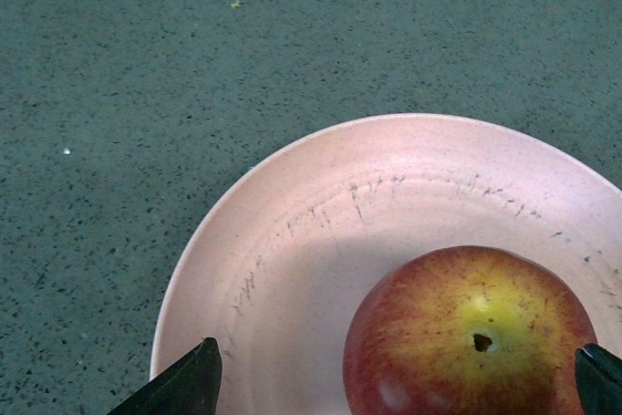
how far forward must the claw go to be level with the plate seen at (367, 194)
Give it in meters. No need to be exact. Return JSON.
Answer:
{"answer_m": 0.13}
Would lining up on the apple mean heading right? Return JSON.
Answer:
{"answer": true}
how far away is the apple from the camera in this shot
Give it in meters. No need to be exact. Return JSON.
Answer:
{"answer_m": 0.12}
